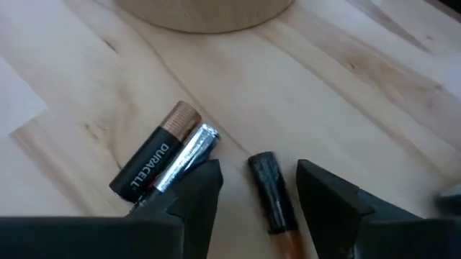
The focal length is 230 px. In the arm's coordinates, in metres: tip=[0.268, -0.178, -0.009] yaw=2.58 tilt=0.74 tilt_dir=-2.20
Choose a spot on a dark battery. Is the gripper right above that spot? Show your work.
Dark battery: at (269, 191)
Where the gripper would land: (255, 170)
Gap right in the image ≈ 0.005 m
Gap up in the image ≈ -0.010 m
Image right, in the arm's axes = (cos(yaw), sin(yaw)) = (cos(2.58), sin(2.58)) = (-0.846, 0.533)
Image up, in the arm's axes = (-sin(yaw), cos(yaw)) = (-0.533, -0.846)
Move = gap right × image right + gap up × image up = 0.005 × (-0.846, 0.533) + (-0.010) × (-0.533, -0.846) = (0.001, 0.011) m
Goal = tip + move = (0.268, -0.178) + (0.001, 0.011) = (0.269, -0.167) m
Distance to move = √(0.001² + 0.011²) = 0.011 m
Lined up (within 0.02 m)? 0.011 < 0.02, so yes
